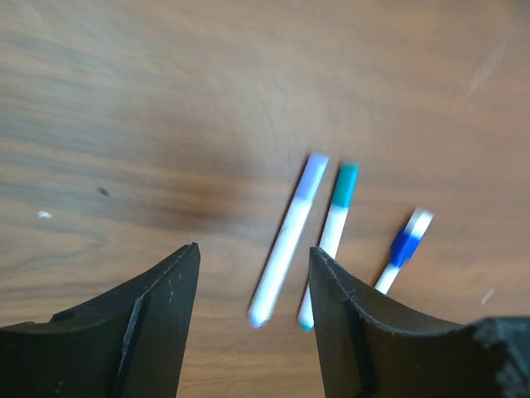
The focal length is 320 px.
Question: What is the forward (approach-axis) distance from the jaw tips to the bluish-purple pen cap? (Unit: inches)
Answer: 3.0

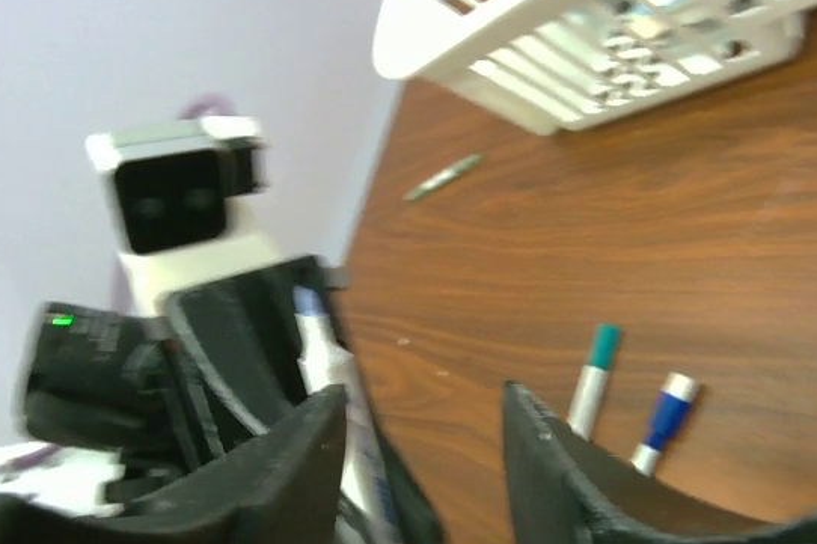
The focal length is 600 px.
Question: What is the forward (approach-axis) distance from the jaw tips to the small blue pen cap at pixel 606,332? (Unit: inches)
Answer: 6.6

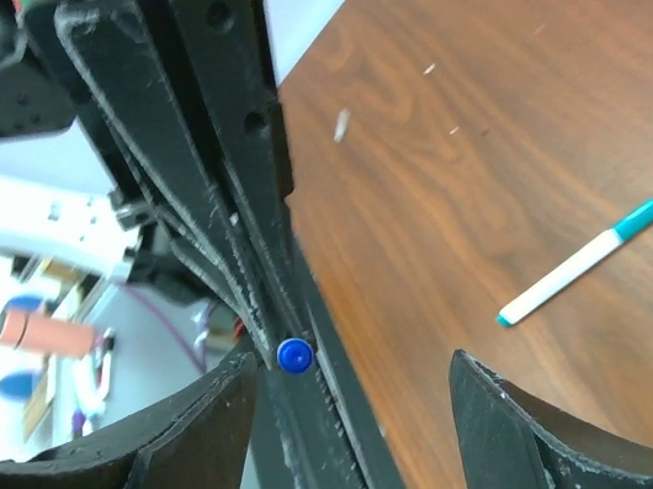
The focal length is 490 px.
Question: What is the forward (approach-axis) distance from the jaw tips to the small blue pen cap at pixel 648,213? (Unit: inches)
Answer: 5.8

